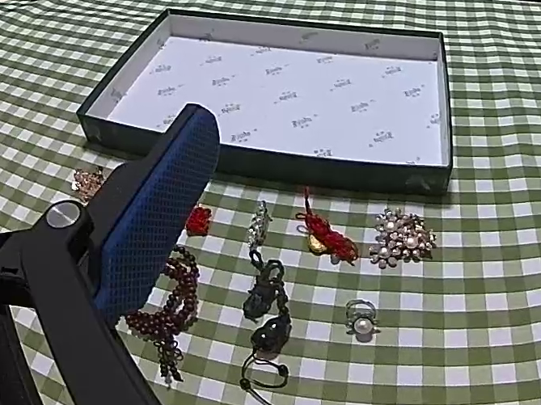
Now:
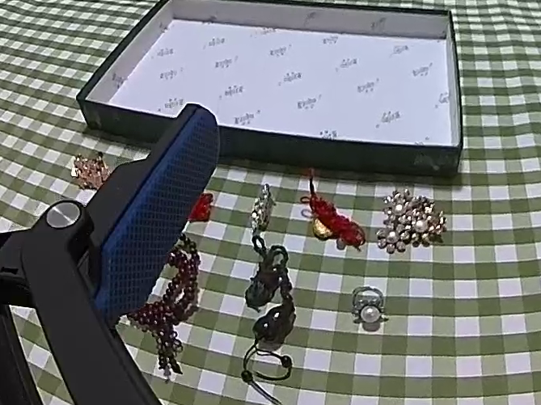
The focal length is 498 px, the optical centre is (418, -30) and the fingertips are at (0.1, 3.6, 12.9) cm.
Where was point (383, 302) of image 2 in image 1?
[375, 314]
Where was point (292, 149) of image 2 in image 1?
[287, 166]
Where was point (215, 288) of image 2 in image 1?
[214, 299]
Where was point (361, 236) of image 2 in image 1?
[355, 251]
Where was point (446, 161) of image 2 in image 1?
[437, 180]
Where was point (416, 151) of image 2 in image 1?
[408, 170]
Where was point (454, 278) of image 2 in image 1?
[443, 292]
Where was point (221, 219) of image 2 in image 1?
[220, 233]
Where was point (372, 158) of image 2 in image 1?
[365, 176]
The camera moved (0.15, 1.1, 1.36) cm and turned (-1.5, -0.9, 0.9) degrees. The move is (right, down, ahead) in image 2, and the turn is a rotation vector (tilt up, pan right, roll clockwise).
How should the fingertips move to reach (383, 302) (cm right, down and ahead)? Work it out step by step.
In image 1: (375, 314)
Lens distortion: too large to triangulate
Estimated depth ≈ 25.9 cm
Right of the camera ≈ -2.2 cm
Down from the camera ≈ 20.7 cm
From the fingertips = (right, down, depth) - fingertips = (-2.2, 20.7, 25.9) - (0.1, 3.6, 12.9) = (-2.3, 17.1, 13.0) cm
Would closing now pinch that exact spot? no
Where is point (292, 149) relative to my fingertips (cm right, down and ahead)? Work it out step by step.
In image 1: (287, 166)
Lens distortion: too large to triangulate
Estimated depth ≈ 35.3 cm
Right of the camera ≈ -9.6 cm
Down from the camera ≈ 13.6 cm
From the fingertips = (right, down, depth) - fingertips = (-9.6, 13.6, 35.3) - (0.1, 3.6, 12.9) = (-9.7, 10.0, 22.4) cm
Would closing now pinch that exact spot? no
